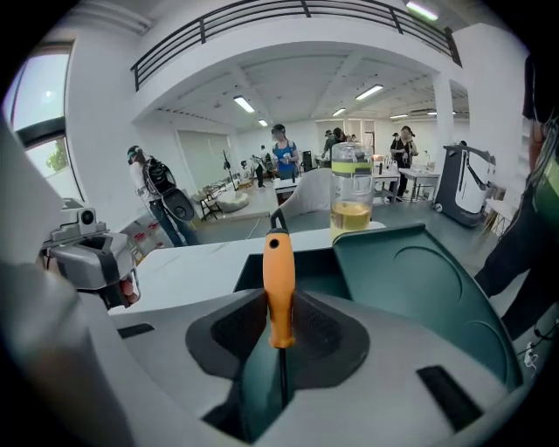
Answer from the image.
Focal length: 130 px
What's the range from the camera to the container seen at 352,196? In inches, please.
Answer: That's 6.4 inches.
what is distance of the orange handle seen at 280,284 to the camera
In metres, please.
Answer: Depth: 0.095 metres.
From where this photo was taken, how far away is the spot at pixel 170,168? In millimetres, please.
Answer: It's about 2265 millimetres away.
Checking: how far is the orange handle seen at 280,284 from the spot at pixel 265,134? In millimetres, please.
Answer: I get 6252 millimetres.
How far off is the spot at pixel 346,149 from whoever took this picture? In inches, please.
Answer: Somewhere near 5.6 inches.
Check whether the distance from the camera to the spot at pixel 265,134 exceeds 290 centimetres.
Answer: yes
